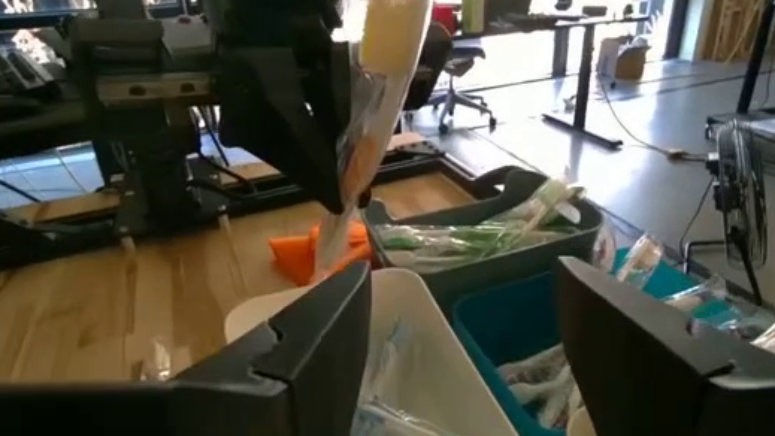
How much reach is still needed along the approach axis to get level with the white bin seen at column 447, row 399?
14.5 cm
